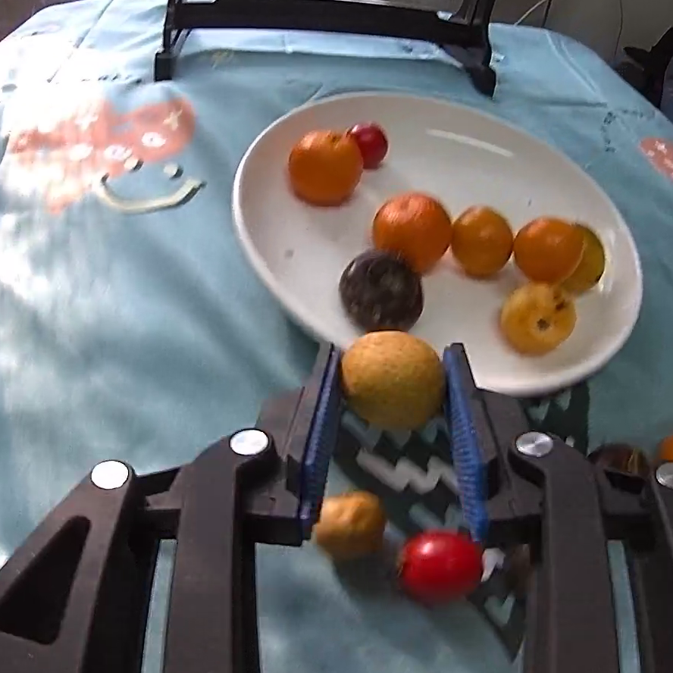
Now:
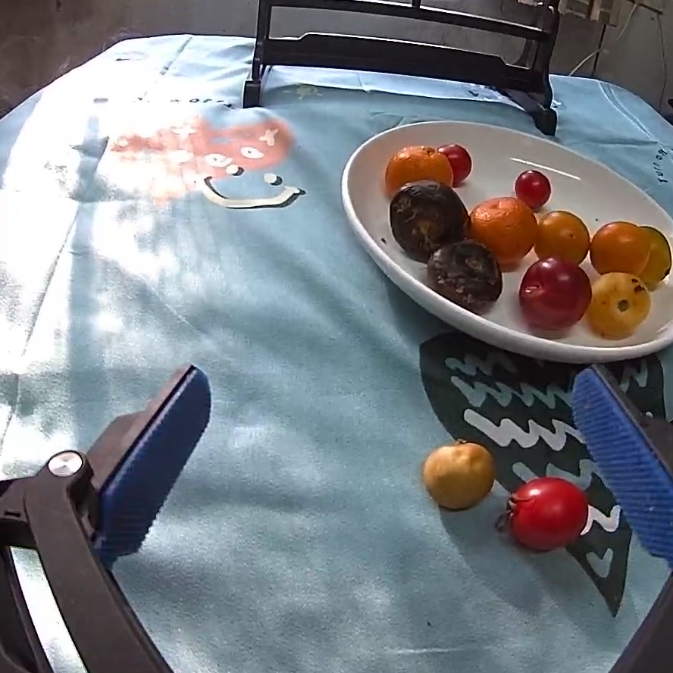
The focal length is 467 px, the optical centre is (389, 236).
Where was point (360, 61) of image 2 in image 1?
[283, 20]
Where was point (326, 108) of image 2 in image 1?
[238, 79]
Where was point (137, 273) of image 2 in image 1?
[31, 299]
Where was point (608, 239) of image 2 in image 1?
[535, 238]
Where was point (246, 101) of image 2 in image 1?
[157, 75]
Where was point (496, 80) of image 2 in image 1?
[432, 35]
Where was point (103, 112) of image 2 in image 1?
[9, 102]
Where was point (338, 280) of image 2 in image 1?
[228, 298]
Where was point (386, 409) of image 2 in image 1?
hidden
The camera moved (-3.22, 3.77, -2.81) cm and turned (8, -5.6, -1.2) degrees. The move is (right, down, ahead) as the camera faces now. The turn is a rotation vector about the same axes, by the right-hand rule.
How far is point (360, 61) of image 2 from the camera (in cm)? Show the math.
Same point in image 1: (283, 20)
Lens distortion: too large to triangulate
Estimated depth ~ 51.7 cm
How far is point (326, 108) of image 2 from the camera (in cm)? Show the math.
Same point in image 1: (238, 79)
Lens distortion: too large to triangulate
Estimated depth ~ 44.4 cm
